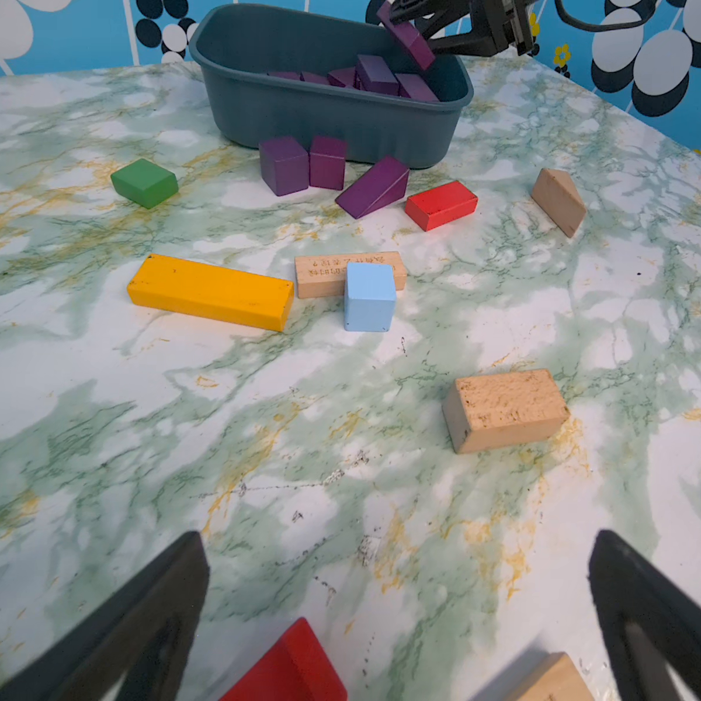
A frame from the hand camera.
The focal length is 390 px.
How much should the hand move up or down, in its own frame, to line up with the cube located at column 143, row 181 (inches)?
up: 1.9 inches
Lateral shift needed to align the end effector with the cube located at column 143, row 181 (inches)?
left: 7.1 inches
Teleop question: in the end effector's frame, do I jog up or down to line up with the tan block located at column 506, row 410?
down
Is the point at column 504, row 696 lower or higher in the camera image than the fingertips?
lower
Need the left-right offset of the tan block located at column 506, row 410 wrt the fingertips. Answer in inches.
right: 2.4 inches
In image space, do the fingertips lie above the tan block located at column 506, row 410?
nope
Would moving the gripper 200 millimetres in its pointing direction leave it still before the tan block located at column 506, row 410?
nope
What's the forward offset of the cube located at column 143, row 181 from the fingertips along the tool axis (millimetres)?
239 millimetres
